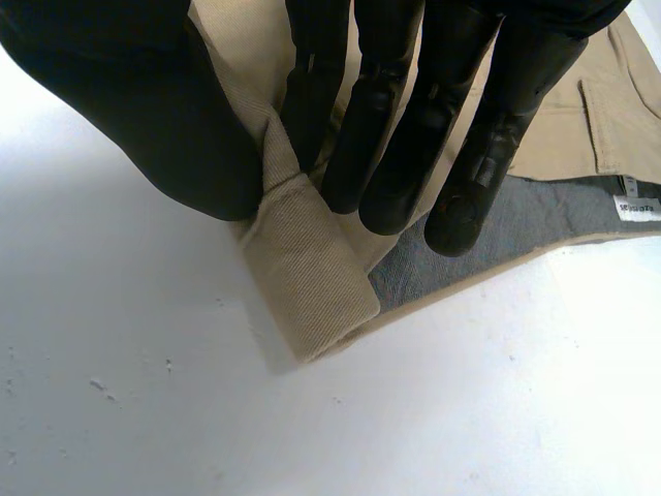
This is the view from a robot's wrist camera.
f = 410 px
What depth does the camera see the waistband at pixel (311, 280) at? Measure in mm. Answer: About 111 mm.
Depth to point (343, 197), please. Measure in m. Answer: About 0.134 m.
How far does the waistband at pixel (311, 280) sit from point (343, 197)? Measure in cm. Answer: About 3.6 cm.
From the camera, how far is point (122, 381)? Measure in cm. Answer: About 10.7 cm.
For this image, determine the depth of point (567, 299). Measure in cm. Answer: About 20.0 cm.
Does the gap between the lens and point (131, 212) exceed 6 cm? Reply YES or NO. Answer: YES.
